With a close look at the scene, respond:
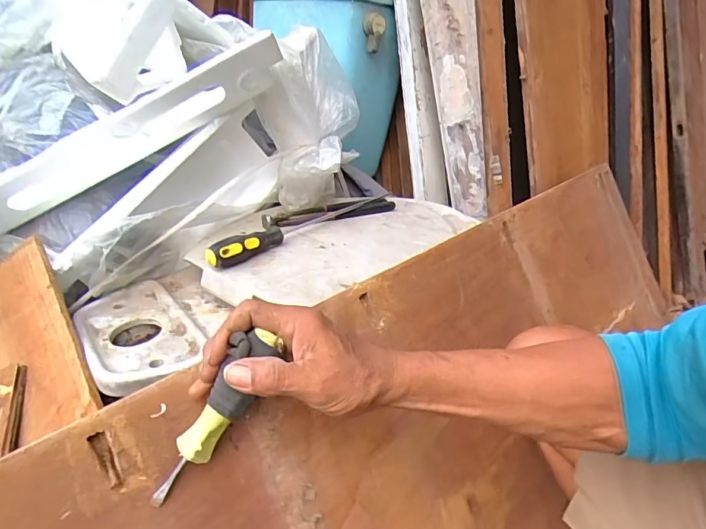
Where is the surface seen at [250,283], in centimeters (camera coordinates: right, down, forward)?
(-11.5, 2.1, 51.9)

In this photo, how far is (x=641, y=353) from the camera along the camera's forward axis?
0.345m

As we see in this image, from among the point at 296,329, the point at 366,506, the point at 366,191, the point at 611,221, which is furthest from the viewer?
the point at 366,191

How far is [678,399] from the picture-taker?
322 millimetres

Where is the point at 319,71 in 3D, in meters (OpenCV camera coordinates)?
(-0.057, -0.331, 0.788)

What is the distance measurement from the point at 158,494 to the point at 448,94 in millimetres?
806

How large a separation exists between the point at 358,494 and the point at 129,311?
1.145 ft

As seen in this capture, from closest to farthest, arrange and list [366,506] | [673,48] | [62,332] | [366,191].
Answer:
1. [366,506]
2. [62,332]
3. [366,191]
4. [673,48]

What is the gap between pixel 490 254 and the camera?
0.621 m

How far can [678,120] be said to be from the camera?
121.0 cm

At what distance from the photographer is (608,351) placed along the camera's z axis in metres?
0.351

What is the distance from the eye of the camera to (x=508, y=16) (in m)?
0.799

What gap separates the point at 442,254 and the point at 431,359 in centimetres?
22.0

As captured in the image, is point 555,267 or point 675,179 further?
point 675,179

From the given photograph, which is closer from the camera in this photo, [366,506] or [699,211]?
[366,506]

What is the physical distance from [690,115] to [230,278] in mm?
1330

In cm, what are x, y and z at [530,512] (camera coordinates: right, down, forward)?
(20.6, 28.8, 53.3)

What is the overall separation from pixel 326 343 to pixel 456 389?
111 mm

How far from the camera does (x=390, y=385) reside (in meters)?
0.347

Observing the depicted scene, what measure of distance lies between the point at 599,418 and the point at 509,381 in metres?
0.070

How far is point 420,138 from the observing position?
96.7cm

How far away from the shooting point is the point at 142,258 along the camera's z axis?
60.5 cm

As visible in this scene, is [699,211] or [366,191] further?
[699,211]
